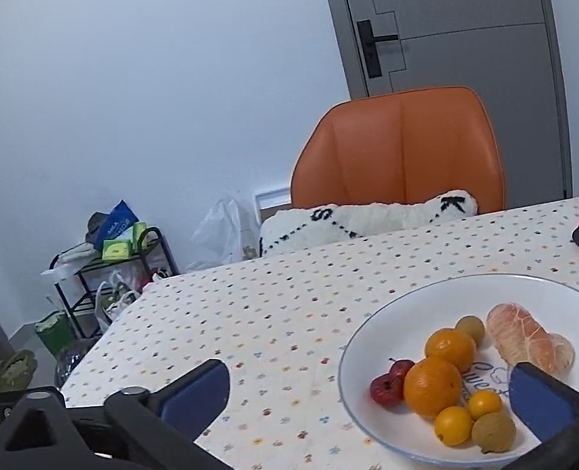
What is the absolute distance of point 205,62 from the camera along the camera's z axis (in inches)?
68.92

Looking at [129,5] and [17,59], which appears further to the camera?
[17,59]

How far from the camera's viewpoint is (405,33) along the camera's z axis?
1.563 meters

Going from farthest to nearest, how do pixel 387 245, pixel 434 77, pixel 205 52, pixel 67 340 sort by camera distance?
pixel 67 340 → pixel 205 52 → pixel 434 77 → pixel 387 245

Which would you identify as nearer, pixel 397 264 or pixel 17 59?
pixel 397 264

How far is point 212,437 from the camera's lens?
33.4 centimetres

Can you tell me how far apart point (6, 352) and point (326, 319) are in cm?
279.1

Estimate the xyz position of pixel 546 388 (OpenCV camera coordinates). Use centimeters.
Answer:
(6.4, 3.9, 9.2)

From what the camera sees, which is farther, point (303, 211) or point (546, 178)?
point (546, 178)

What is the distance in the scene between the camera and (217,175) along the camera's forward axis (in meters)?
1.936

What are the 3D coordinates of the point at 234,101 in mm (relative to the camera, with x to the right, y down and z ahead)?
(-244, -559, 1795)

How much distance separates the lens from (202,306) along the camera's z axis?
0.568m

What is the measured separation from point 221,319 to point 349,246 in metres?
0.205

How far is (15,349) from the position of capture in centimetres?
242.9

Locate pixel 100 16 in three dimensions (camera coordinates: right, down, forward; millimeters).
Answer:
(-908, -998, 1726)

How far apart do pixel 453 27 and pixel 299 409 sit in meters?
1.643

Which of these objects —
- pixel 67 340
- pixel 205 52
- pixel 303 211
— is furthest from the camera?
pixel 67 340

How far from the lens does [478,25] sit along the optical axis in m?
1.492

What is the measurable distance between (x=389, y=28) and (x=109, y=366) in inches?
61.51

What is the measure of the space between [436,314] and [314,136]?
0.700 meters

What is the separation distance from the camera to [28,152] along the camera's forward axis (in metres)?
2.041

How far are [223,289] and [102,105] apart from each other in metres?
1.665

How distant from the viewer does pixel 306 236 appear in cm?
89.5
